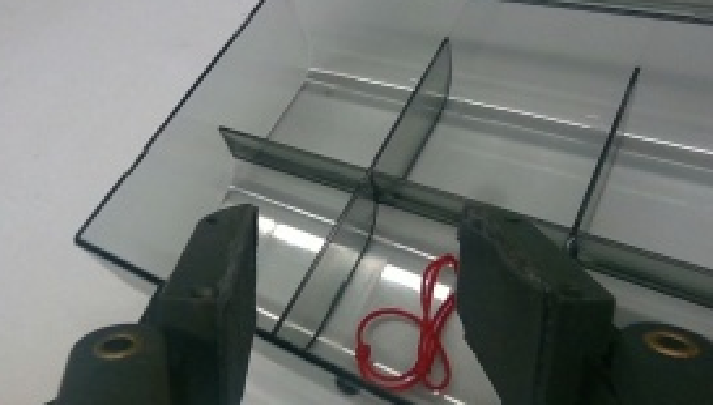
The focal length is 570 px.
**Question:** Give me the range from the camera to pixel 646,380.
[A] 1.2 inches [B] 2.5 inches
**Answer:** B

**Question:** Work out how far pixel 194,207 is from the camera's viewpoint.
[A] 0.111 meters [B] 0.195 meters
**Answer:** B

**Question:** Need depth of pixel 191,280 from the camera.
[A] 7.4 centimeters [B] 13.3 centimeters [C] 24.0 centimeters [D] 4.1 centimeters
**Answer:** A

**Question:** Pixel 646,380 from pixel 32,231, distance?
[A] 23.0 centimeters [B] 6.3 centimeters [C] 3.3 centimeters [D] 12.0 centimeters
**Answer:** A

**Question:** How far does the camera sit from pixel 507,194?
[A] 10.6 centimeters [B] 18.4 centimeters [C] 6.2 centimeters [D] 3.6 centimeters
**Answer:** B

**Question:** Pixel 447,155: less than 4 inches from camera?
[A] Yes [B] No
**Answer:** B

